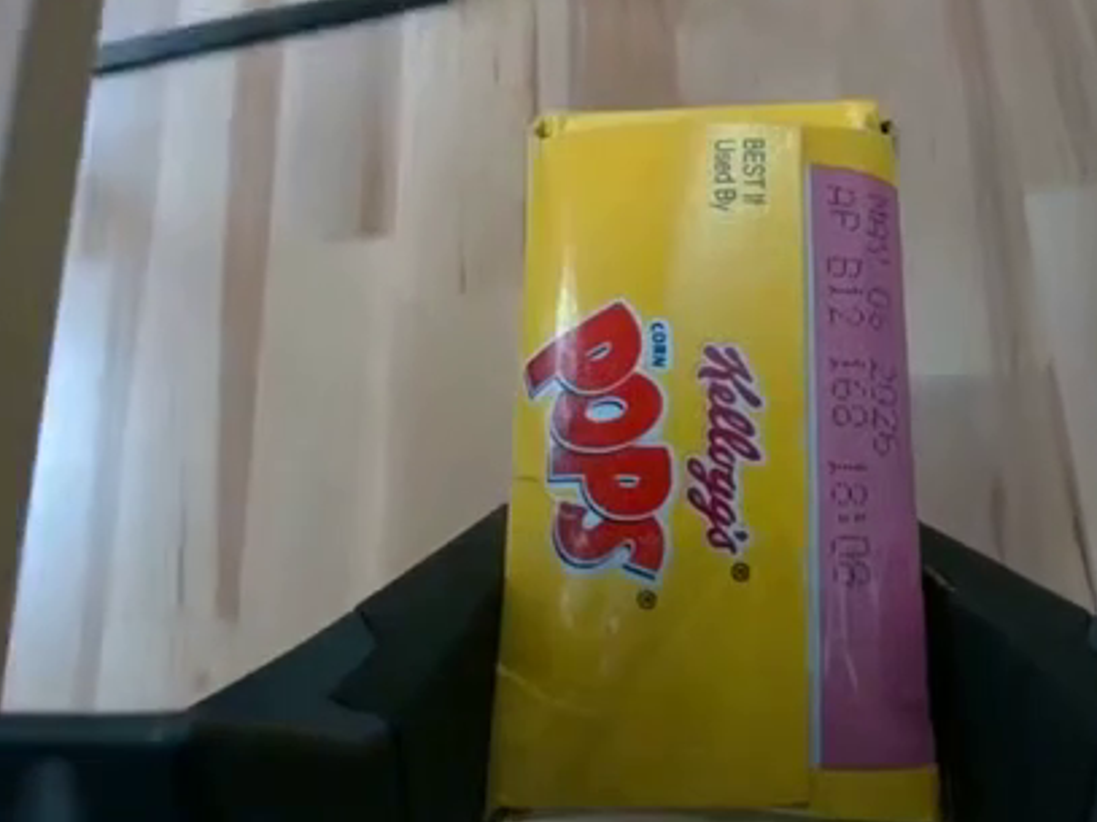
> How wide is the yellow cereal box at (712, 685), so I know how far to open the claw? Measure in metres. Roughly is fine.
0.04
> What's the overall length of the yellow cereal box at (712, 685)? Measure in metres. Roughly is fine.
0.07
